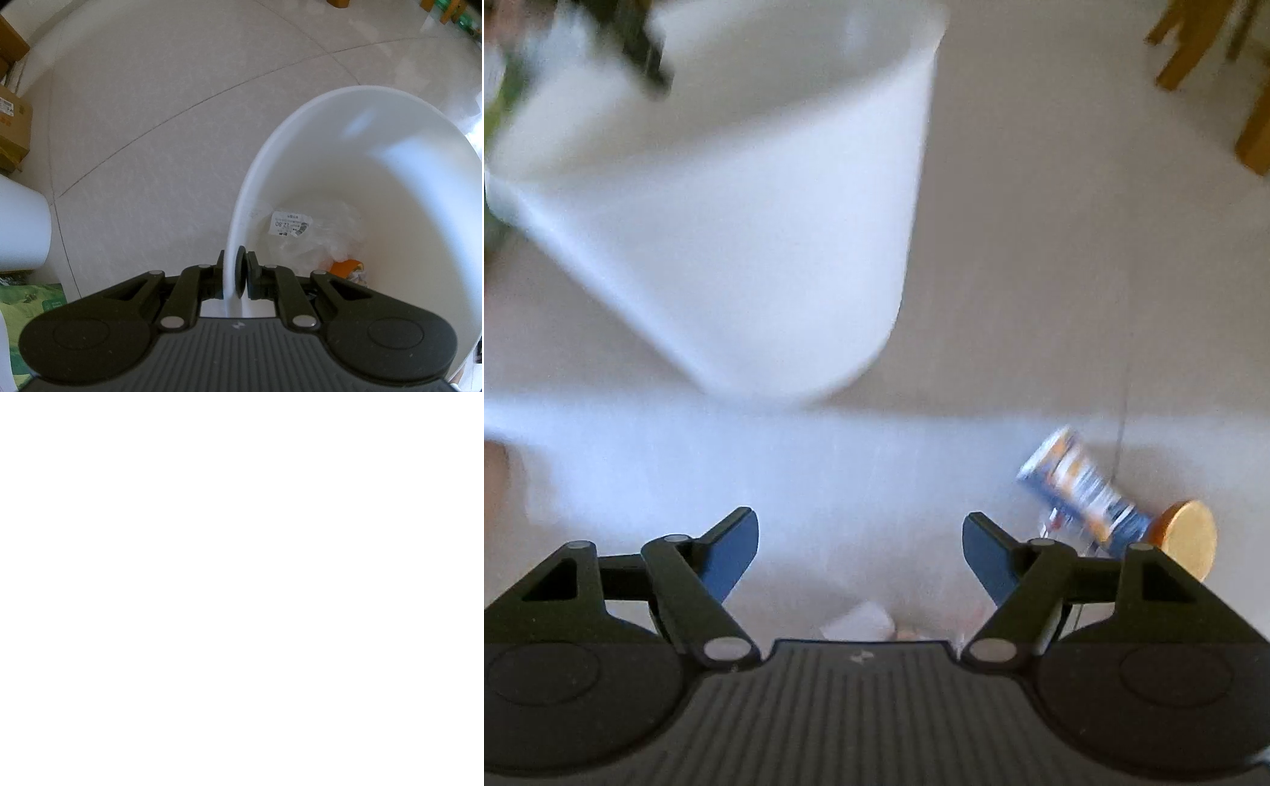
In this image, the depth of pixel (122, 237) is roughly 12.4 in.
The floor at (181, 105) lies at roughly 13.8 in from the camera.
In this image, the depth of pixel (81, 276) is roughly 12.2 in.
Along the camera's viewing axis, pixel (344, 57) is 13.1 in out.
Pixel (368, 73) has a depth from the camera of 12.6 in.
